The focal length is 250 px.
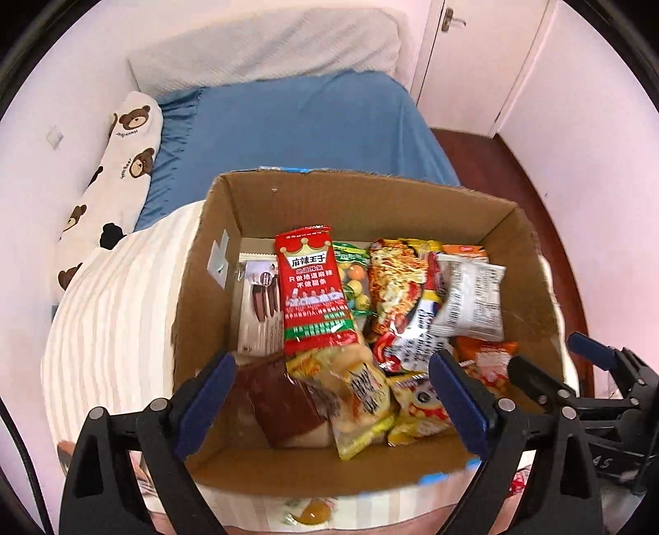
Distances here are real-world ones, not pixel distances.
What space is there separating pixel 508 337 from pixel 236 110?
1245mm

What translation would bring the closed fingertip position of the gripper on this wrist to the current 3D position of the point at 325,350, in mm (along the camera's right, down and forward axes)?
(-5, 29, 84)

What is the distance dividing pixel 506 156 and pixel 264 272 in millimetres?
2310

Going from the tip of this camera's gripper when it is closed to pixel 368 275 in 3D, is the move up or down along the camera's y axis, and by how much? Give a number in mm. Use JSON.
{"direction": "up", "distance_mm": 38}

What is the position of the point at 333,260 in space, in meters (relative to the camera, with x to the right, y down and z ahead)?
(0.003, -0.017, 0.247)

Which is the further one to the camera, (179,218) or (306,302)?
(179,218)

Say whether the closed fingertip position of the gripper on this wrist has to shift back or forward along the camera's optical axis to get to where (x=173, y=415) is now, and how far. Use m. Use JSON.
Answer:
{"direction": "back", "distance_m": 0.069}

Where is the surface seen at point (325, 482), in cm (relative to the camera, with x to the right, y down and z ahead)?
(-0.4, 14.2, 13.3)

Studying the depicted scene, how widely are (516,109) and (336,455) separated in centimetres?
237.1

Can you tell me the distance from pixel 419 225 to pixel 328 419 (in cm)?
23.2

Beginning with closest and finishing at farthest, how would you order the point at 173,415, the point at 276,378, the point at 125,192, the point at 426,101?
the point at 173,415 < the point at 276,378 < the point at 125,192 < the point at 426,101

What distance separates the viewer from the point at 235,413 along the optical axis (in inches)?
8.56

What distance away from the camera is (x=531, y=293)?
0.220 metres

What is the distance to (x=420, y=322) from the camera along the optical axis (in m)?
0.237

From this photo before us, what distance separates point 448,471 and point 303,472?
108 millimetres

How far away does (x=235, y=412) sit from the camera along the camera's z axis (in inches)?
8.57

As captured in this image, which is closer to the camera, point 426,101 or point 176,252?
point 176,252

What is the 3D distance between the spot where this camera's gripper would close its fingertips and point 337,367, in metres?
0.089

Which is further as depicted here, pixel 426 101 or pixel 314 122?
pixel 426 101

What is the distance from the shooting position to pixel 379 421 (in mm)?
210

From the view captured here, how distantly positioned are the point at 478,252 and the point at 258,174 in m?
0.279

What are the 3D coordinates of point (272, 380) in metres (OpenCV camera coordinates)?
(-0.053, 0.093, 0.212)

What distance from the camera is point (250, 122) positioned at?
0.884m

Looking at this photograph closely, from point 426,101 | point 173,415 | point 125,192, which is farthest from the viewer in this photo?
point 426,101

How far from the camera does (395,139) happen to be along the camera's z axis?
834 mm

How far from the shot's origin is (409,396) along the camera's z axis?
0.208m

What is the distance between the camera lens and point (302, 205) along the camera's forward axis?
24.4 centimetres
